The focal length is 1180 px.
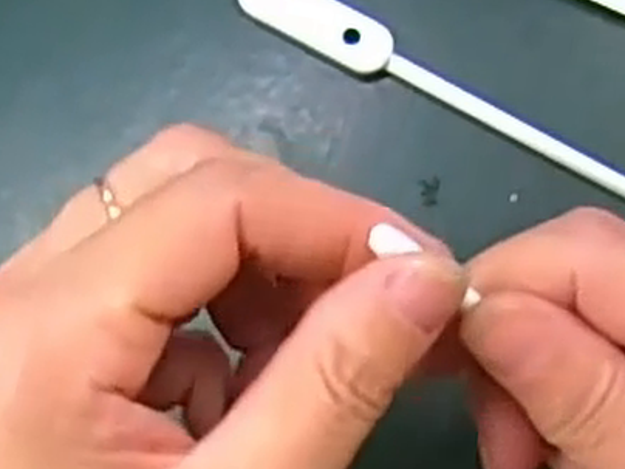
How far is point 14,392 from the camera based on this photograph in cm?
18.4

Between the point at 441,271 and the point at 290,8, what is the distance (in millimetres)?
139

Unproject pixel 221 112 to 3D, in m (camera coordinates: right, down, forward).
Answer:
(-0.024, -0.033, 0.322)

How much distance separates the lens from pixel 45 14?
1.080 ft

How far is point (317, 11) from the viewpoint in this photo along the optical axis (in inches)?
12.48

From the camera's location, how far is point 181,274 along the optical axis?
19.4 centimetres

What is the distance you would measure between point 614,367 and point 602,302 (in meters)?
0.012

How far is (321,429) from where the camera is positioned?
0.641ft

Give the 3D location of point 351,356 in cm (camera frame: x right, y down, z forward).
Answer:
(0.7, 2.0, 19.7)

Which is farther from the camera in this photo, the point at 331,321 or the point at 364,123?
the point at 364,123

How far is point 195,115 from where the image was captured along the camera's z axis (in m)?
0.323

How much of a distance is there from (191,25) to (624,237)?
6.11 inches

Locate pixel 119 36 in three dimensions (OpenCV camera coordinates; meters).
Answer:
(-0.053, -0.054, 0.327)

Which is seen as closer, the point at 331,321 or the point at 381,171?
the point at 331,321

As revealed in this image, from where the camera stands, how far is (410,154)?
1.035ft

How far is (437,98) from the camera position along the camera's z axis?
0.314m

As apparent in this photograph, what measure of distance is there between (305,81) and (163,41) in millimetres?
41

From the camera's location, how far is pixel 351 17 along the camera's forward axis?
1.037ft

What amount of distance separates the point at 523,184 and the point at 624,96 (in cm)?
3.6

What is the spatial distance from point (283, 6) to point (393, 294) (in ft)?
0.464
